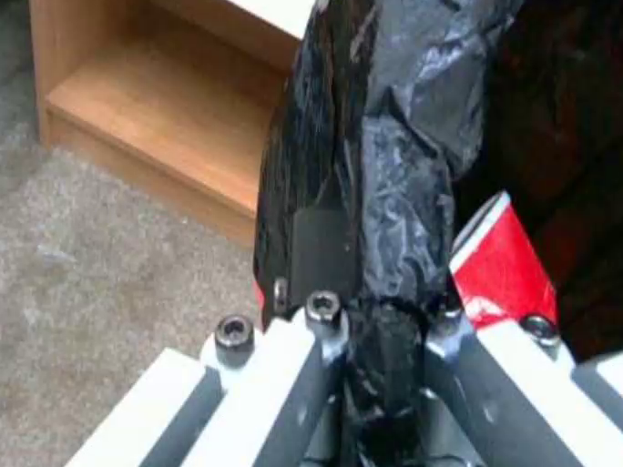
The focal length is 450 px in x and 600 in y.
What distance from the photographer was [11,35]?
2.440 feet

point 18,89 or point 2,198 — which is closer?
point 2,198

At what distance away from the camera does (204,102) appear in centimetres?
70.5

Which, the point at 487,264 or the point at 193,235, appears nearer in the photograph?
the point at 487,264

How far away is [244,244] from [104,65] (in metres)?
0.300

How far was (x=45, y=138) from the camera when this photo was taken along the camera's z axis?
0.640 m

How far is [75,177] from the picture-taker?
0.634 m

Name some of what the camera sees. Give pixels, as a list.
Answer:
- black bag [386, 146]

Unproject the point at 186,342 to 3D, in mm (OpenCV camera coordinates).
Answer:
(-157, 102, 562)

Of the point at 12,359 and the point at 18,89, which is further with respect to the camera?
the point at 18,89

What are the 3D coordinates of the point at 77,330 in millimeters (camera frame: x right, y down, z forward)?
(-274, 85, 524)

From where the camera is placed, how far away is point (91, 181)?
63.9 cm

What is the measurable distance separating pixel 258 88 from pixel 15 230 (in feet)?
1.308

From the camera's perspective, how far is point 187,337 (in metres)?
0.565

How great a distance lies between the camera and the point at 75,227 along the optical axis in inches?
23.32

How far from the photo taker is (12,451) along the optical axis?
44.3 centimetres

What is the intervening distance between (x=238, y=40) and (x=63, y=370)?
0.524 metres

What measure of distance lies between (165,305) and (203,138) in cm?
19.5
